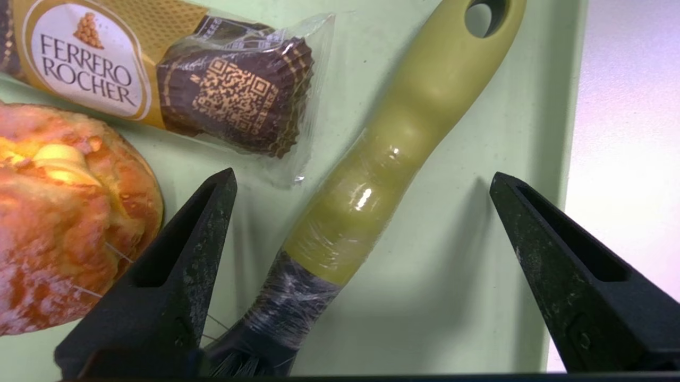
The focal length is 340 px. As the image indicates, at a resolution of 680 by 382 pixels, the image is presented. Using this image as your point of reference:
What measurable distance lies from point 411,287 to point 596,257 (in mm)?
71

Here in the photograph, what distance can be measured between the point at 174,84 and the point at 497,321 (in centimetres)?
14.9

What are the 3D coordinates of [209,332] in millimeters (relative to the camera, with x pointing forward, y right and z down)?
(146, -56, 60)

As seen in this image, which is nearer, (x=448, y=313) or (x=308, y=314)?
(x=308, y=314)

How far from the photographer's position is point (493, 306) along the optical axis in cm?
14.2

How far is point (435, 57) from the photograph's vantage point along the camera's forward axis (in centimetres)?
10.0

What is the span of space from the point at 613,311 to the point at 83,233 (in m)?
0.133

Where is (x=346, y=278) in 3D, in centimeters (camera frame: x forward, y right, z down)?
(11.8, 0.2, 2.9)

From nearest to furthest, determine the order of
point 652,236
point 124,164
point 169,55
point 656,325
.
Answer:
point 656,325, point 169,55, point 124,164, point 652,236

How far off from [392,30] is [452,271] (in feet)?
0.315

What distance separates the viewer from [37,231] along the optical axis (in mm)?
89

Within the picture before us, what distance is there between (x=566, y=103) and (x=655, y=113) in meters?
0.038

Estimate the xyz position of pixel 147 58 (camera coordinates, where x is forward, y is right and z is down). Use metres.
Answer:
(0.092, -0.052, -0.037)

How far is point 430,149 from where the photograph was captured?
10.9 cm

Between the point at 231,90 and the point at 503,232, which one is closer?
the point at 231,90

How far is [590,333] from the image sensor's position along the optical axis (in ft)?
0.242

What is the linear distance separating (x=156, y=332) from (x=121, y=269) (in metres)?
0.064

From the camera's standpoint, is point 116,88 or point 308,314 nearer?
point 116,88

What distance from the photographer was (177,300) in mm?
73

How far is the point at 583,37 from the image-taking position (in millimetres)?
124

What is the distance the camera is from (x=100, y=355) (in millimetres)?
58

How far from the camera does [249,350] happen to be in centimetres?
11.4

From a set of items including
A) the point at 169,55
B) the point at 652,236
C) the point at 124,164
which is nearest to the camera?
the point at 169,55
